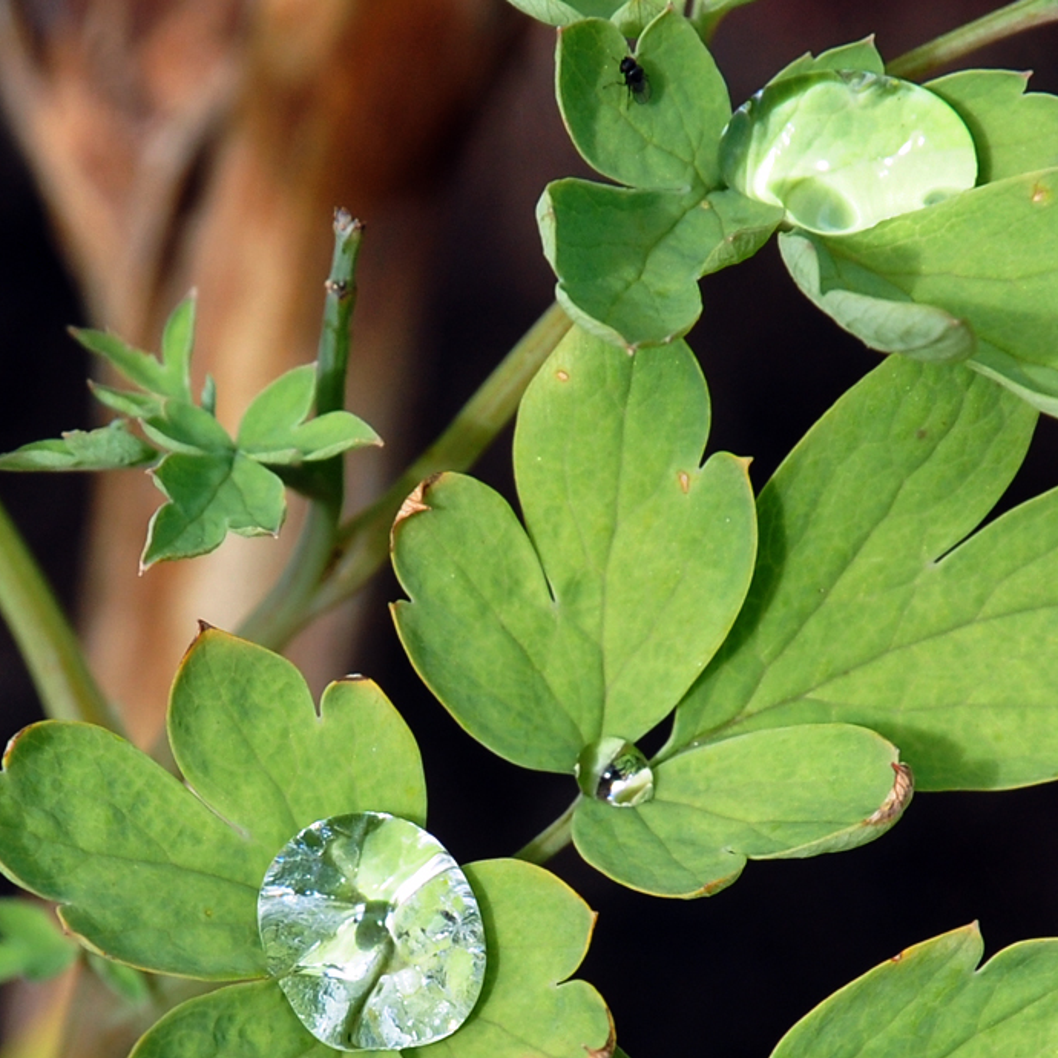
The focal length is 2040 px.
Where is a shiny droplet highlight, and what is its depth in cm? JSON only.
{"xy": [847, 147], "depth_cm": 10.7}
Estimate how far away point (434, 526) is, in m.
0.105
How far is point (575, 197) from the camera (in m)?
0.102
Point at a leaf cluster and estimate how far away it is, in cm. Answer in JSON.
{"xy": [198, 442], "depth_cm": 11.0}
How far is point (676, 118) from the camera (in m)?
0.106
